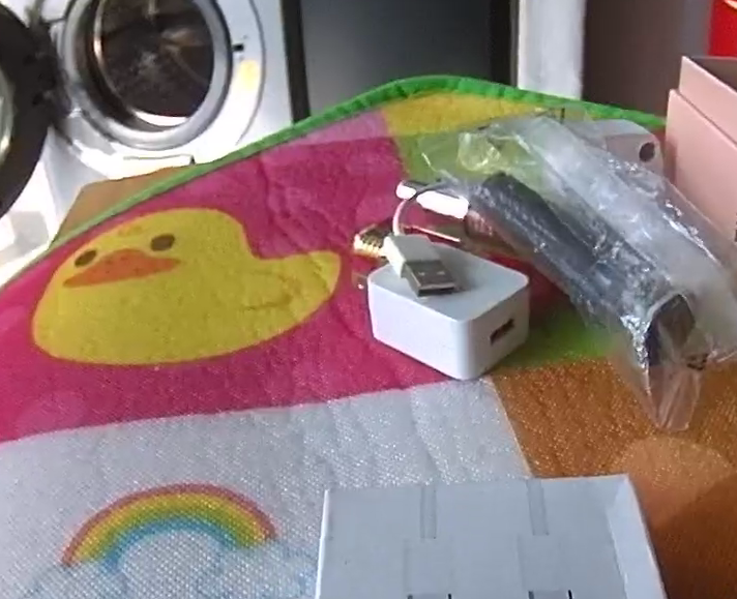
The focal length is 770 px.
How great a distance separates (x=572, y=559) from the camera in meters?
0.13

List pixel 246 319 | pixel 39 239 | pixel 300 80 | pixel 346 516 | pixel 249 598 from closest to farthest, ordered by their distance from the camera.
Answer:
pixel 346 516 < pixel 249 598 < pixel 246 319 < pixel 300 80 < pixel 39 239

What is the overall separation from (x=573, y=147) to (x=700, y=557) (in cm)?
14.1

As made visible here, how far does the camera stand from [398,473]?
0.657 feet

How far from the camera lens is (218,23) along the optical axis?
1.28 metres

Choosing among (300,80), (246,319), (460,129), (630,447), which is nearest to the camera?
(630,447)

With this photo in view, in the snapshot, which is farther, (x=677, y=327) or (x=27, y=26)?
(x=27, y=26)

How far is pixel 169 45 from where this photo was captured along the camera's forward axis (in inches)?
56.27

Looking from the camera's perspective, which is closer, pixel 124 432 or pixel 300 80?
pixel 124 432

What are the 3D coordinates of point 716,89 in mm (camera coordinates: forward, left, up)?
(265, -127, 84)

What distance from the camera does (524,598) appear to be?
0.414 feet

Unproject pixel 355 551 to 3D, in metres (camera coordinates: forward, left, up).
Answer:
(0.139, 0.003, -0.046)

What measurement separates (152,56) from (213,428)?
1.40 metres

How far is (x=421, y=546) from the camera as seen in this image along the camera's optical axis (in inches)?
5.45

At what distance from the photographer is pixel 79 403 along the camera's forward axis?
0.774 feet

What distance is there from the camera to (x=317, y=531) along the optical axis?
185mm

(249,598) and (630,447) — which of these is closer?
(249,598)

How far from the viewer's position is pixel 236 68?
1.31 m

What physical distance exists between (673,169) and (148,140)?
1276mm

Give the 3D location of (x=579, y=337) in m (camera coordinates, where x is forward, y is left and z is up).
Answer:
(0.245, -0.068, -0.012)

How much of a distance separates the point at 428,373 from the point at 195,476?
0.254 ft

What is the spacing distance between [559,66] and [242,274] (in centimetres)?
99.5

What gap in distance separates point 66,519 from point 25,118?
1394mm
